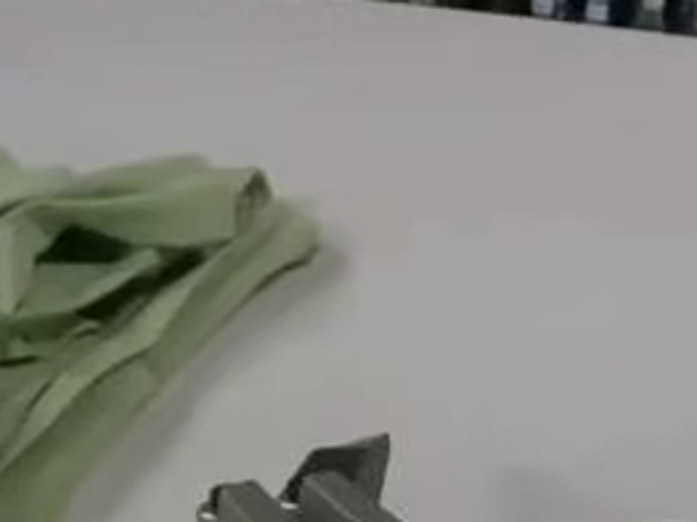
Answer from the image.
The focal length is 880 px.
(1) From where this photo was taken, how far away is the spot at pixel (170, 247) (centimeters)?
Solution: Its depth is about 35.4 centimeters.
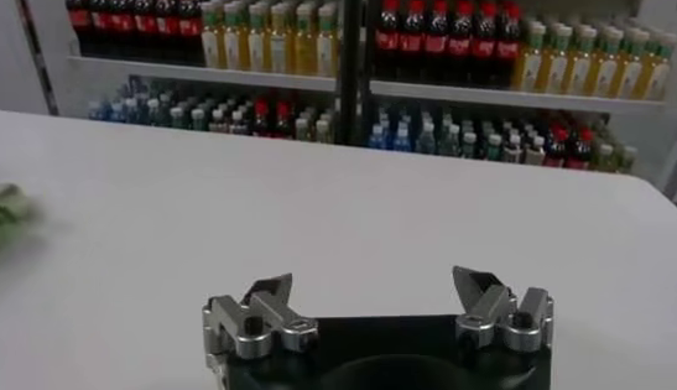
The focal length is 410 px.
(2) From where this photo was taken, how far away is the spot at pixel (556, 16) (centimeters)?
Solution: Its depth is about 132.7 centimeters.
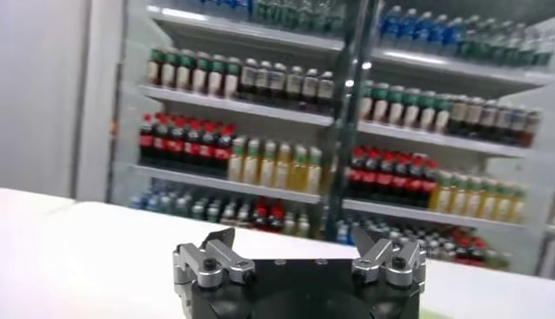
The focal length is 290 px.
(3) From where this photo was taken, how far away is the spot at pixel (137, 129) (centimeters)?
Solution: Its depth is about 131.5 centimeters.
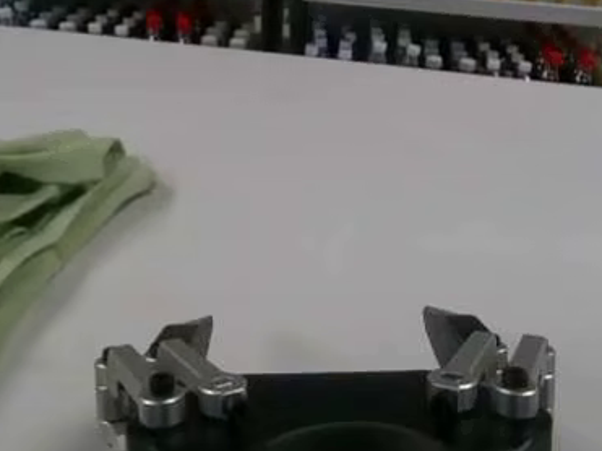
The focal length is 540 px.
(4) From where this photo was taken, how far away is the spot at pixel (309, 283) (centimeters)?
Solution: Its depth is about 30.6 centimeters.
